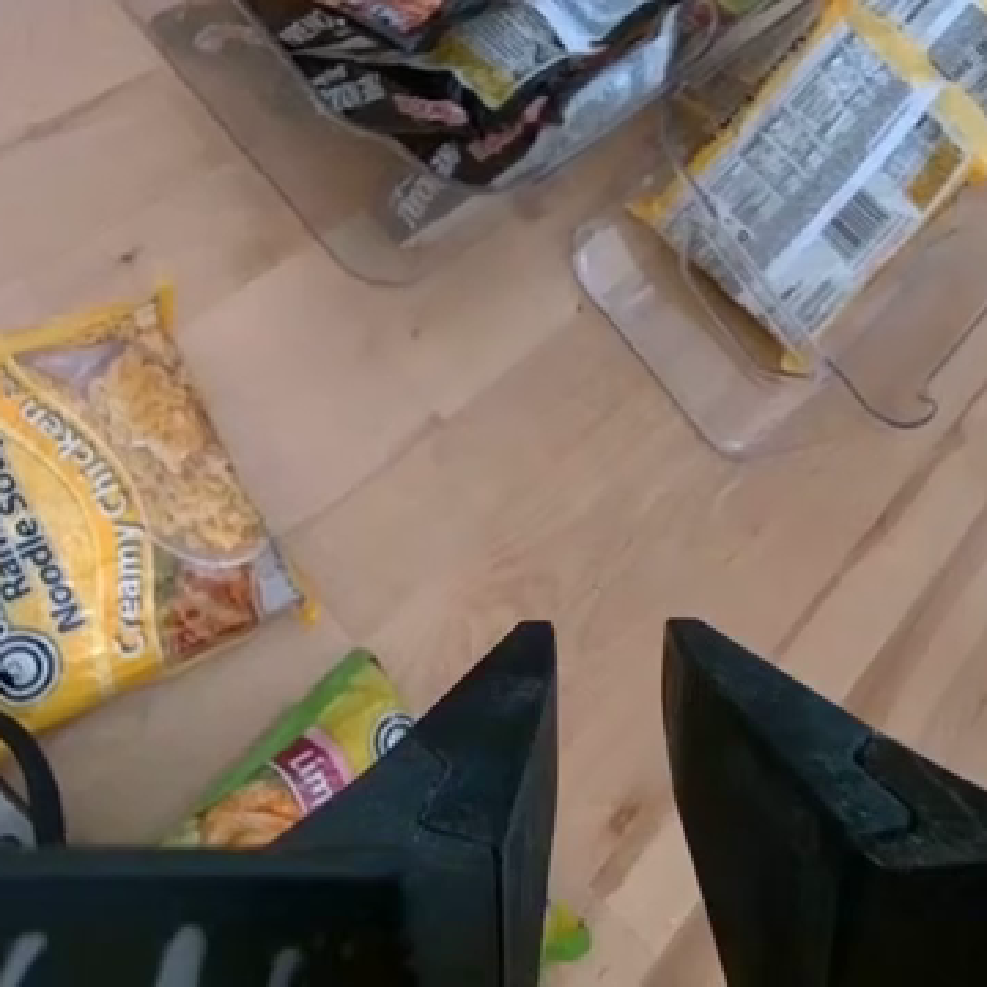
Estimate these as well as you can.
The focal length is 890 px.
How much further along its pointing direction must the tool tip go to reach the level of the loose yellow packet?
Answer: 17.1 cm
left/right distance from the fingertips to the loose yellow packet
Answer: 16.3 cm to the left
